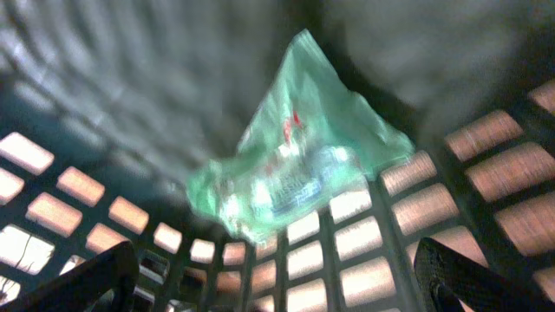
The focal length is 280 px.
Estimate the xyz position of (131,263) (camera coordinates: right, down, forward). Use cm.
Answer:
(-4.8, 3.5, 9.1)

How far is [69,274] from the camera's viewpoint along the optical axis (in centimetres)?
6.9

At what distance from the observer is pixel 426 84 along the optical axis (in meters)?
0.16

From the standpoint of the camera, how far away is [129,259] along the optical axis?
0.09 metres

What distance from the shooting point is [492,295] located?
6.4 cm

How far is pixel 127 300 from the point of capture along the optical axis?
8.8cm

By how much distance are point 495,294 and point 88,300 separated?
99 mm

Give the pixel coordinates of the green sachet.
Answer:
(295, 165)

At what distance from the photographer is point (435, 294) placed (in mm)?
83

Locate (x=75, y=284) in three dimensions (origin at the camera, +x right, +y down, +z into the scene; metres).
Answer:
(-0.048, 0.031, 0.066)

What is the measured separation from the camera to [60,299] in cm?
6.2

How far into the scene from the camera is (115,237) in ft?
0.81
